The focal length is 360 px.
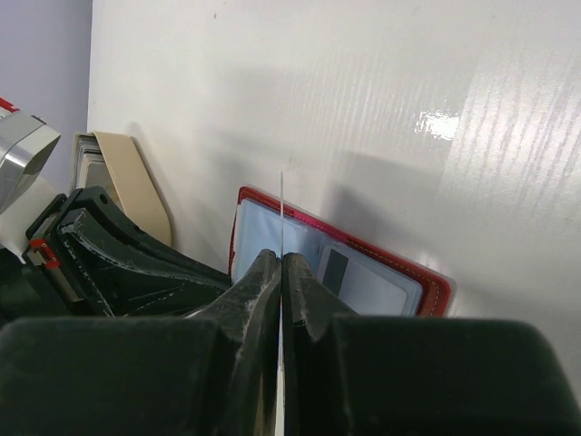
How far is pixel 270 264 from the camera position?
12.2 cm

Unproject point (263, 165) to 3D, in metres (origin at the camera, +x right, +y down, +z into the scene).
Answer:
(-0.017, -0.034, 0.249)

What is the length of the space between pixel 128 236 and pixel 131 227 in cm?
1.1

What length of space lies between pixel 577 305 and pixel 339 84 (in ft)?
0.484

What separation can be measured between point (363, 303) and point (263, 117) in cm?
14.2

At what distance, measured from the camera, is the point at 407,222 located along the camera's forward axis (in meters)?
0.172

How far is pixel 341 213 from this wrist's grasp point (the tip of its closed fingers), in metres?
0.064

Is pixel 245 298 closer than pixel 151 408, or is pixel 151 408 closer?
pixel 151 408

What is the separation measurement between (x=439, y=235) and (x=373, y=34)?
0.107 m

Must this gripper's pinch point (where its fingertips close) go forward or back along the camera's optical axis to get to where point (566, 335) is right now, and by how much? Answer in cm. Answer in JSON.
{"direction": "back", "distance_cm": 2.2}

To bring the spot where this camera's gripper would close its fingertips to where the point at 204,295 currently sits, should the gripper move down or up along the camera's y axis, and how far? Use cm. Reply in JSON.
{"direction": "down", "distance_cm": 4.0}

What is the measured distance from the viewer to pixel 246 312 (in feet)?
0.269

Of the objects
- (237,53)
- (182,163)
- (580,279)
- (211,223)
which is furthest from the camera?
(182,163)

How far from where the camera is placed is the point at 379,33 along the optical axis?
0.179 m

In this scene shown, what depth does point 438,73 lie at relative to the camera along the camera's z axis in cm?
15.8

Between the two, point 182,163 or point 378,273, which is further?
point 182,163

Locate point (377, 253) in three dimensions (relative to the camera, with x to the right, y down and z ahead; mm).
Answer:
(45, 20, 182)

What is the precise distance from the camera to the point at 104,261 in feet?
0.726

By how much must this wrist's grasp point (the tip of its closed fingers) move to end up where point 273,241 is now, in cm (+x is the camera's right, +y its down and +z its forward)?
(-0.7, -0.2, 8.4)

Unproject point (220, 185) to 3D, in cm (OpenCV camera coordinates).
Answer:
(-5.5, -2.4, 29.0)

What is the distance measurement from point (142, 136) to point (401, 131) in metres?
0.328

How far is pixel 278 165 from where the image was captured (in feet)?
0.780

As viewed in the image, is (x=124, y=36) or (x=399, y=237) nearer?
(x=399, y=237)

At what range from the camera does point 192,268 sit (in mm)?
259

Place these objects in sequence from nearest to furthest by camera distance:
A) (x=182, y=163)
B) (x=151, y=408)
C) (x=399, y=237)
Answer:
(x=151, y=408), (x=399, y=237), (x=182, y=163)

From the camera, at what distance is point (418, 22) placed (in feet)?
0.536

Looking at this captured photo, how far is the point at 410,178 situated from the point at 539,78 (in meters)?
0.062
